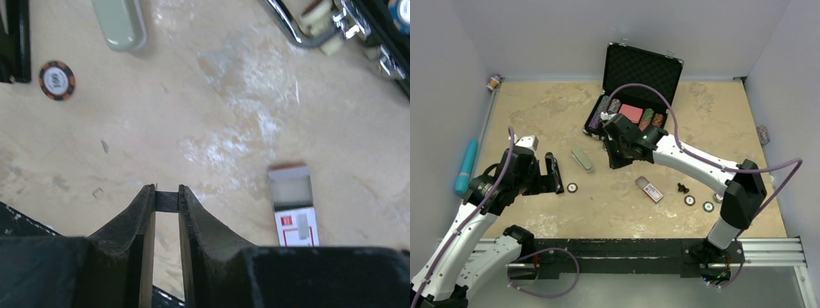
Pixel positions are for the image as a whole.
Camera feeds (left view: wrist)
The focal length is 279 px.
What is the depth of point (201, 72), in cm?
25.6
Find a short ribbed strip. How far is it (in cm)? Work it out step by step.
Position in the image: (167, 202)
Opposite edges: (166, 191), (166, 212)
Size in pixels = 212 - 191 = 21 px
Real size: about 1.1 cm
Distance = focal length * real size / size in pixels = 279 * 1.1 / 21 = 14.6 cm
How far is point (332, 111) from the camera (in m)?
0.24
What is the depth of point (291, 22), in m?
0.22
